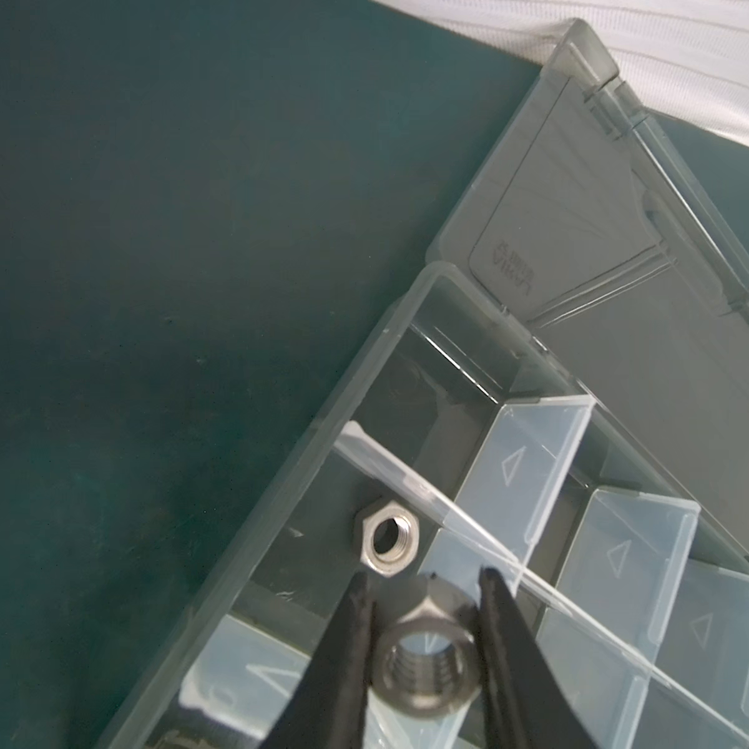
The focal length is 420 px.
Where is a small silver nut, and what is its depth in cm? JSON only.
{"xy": [389, 560], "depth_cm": 16.4}
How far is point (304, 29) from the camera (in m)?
0.182
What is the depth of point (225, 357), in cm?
15.5
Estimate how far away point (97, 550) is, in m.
0.132
